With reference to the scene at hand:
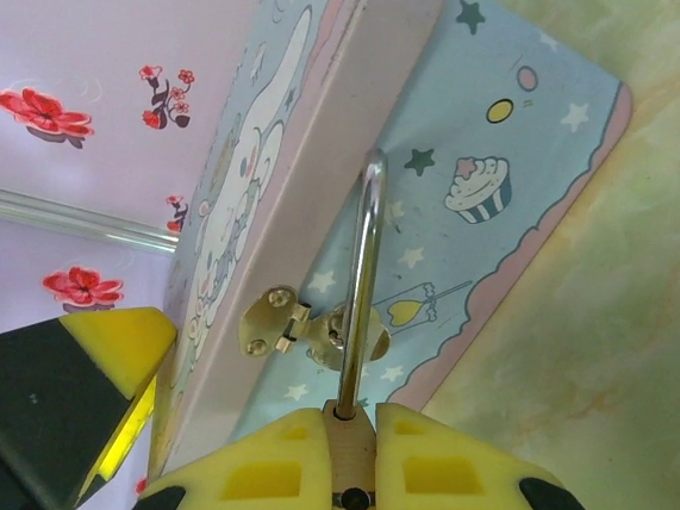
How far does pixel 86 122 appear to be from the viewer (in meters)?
0.648

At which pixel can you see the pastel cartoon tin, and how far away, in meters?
(482, 119), 0.103 meters

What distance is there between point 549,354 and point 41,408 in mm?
144

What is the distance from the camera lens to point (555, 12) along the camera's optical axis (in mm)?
141

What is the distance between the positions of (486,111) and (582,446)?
78 millimetres

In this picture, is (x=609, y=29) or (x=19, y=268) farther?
(x=19, y=268)

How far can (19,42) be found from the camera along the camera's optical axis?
0.547 metres

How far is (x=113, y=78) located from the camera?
592 mm

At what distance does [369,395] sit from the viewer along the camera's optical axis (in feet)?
0.470

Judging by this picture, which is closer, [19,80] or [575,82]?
[575,82]

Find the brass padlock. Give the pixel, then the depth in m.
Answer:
(351,459), 0.084 m

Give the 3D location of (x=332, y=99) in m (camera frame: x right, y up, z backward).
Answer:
(-0.001, 0.031, -0.091)

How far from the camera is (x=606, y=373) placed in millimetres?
102

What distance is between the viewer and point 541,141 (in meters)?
0.107

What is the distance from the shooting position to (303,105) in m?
0.100

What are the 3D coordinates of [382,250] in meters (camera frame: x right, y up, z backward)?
(0.011, 0.001, -0.114)

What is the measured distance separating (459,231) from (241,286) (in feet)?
0.183

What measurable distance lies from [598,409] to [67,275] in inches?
32.74

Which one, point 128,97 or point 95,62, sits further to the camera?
point 128,97
